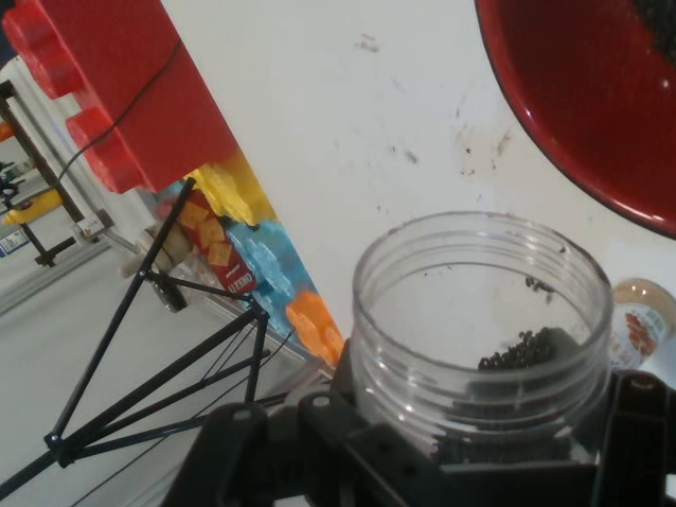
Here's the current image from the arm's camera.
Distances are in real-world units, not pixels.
Q: Kindly provide the distance between the point at (173, 105) and the point at (4, 429). A rough figure will do. Spell it out.
A: fifty-five inches
Q: From the camera, how far is the point at (96, 209)? A rough figure will do. Spell it out.
A: seventy-nine inches
Q: Give me the depth of the point at (376, 14). A rough figure will do. Spell it out.
A: fifteen inches
Q: Which is further into the scene, the point at (59, 343) or the point at (276, 220)?
A: the point at (59, 343)
Q: Figure out whether the point at (4, 429) or the point at (173, 105) is nearer the camera.
A: the point at (173, 105)
Q: i need the depth for the point at (263, 161)
A rough figure will do. Spell it out.
A: twenty-six inches
